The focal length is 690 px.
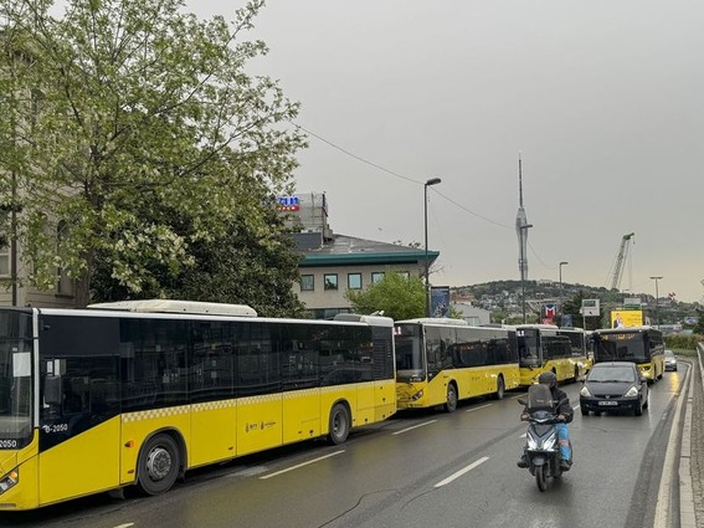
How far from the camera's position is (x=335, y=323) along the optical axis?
54.6ft

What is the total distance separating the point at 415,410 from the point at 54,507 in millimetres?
16061

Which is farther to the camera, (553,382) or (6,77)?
(6,77)

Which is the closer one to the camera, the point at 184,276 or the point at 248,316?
the point at 248,316

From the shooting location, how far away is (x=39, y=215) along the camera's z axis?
15.3 m

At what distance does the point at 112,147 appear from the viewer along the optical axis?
50.5 ft

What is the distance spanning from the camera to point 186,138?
16012mm

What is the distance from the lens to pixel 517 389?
3304cm

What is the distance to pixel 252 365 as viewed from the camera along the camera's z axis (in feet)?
42.8

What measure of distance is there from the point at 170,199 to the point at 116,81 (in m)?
2.76

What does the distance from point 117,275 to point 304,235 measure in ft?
178

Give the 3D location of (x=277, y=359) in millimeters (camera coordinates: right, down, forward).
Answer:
(-1516, 1946, 13935)

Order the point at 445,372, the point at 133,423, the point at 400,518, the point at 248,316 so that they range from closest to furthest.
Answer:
the point at 400,518 < the point at 133,423 < the point at 248,316 < the point at 445,372

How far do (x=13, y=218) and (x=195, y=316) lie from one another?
6237 millimetres

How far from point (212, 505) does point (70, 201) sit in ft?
26.4

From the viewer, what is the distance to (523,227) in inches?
2122

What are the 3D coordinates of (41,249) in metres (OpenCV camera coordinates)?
(-6.89, -0.32, 15.28)

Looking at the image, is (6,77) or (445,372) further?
(445,372)

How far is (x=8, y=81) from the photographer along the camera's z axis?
47.1 ft

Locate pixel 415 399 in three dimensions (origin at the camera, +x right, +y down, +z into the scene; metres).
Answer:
(1.97, 4.23, 21.43)

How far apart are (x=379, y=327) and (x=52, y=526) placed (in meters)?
11.2

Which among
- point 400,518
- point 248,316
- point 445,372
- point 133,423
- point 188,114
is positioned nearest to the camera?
point 400,518

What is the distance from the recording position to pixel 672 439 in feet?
50.4
